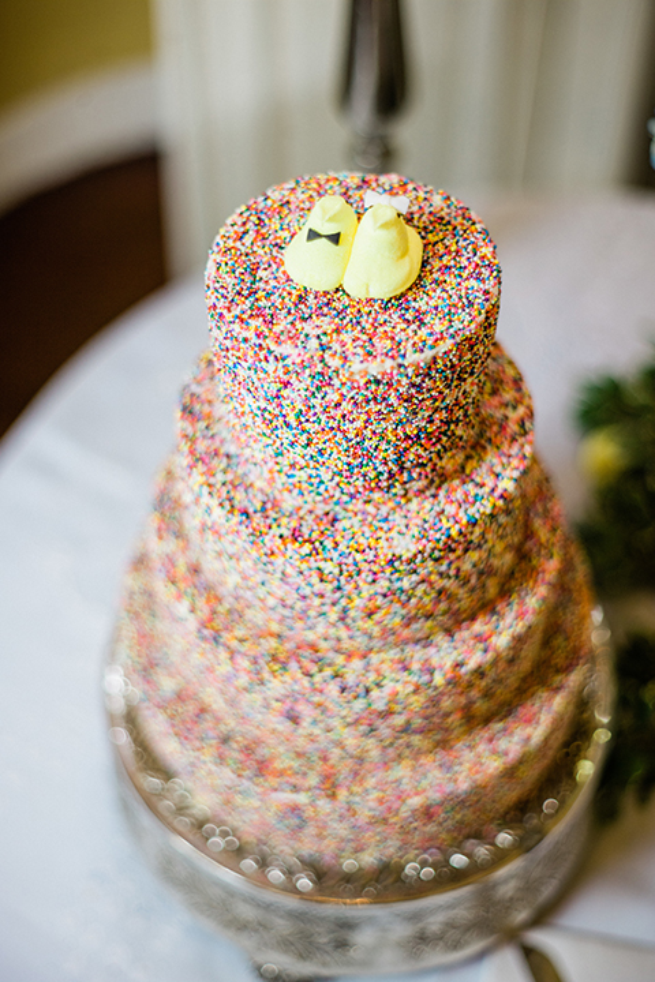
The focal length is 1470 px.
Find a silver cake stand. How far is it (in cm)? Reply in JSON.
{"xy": [355, 892], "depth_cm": 99.5}
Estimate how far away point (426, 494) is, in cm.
86.8
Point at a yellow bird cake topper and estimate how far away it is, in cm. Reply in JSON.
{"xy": [356, 248], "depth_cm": 79.6}
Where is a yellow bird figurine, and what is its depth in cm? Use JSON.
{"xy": [382, 255], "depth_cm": 79.2}
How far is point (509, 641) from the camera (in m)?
0.91
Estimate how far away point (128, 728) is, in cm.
110.6
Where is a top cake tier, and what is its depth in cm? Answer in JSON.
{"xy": [350, 347], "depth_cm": 78.8}
